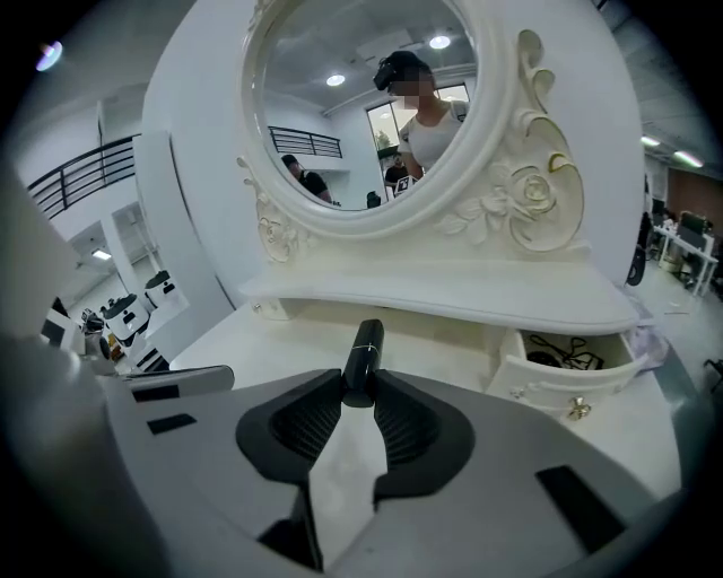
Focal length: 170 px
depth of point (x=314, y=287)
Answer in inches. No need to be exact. 11
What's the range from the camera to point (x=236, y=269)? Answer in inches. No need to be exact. 28
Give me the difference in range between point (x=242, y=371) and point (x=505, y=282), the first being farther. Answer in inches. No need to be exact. 4
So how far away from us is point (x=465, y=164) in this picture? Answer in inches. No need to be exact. 6
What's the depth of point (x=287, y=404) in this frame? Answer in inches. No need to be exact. 2
